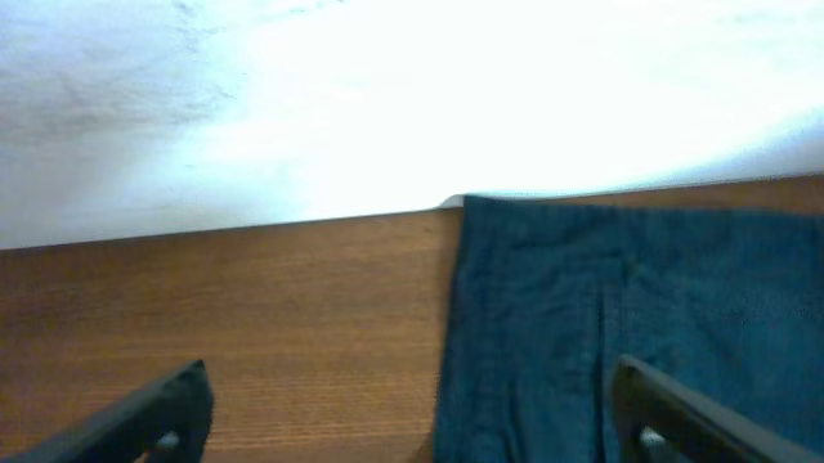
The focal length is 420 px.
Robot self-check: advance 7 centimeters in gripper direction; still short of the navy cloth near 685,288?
yes

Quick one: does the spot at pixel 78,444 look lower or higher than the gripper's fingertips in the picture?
lower

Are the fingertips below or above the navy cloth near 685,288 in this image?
below

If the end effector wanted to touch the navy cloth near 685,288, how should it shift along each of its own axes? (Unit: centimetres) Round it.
18 to the right, 9 down, 16 forward

